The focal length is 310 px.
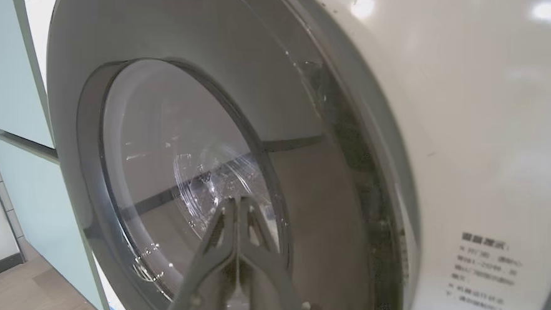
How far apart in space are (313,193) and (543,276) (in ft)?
0.364

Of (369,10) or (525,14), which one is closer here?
(525,14)

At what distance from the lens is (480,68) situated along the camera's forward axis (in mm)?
134

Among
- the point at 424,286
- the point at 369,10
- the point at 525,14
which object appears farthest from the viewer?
the point at 424,286

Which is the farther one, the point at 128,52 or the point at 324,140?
the point at 128,52

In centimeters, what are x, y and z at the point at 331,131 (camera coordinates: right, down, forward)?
(2.2, -0.9, 12.8)

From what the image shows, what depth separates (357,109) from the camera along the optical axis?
4.95 inches

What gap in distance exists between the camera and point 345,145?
0.128 metres

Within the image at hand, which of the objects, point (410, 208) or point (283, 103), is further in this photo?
point (410, 208)

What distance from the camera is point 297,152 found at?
0.139 m

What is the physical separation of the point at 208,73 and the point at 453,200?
0.134m

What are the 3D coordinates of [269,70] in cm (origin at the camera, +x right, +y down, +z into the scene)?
(-0.3, -3.6, 13.4)

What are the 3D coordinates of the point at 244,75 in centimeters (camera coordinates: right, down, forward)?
(-1.4, -3.7, 14.2)

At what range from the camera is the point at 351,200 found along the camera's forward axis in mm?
133

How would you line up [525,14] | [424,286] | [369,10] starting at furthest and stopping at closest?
[424,286], [369,10], [525,14]

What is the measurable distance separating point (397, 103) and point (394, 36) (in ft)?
0.099

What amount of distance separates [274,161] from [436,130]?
0.074 m

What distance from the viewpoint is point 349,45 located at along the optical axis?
150 millimetres

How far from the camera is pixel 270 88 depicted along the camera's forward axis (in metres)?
0.136

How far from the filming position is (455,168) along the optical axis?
5.82 inches

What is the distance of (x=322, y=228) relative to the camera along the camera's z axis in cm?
14.4

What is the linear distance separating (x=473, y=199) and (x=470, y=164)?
17 millimetres

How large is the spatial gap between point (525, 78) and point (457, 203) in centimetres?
5.9
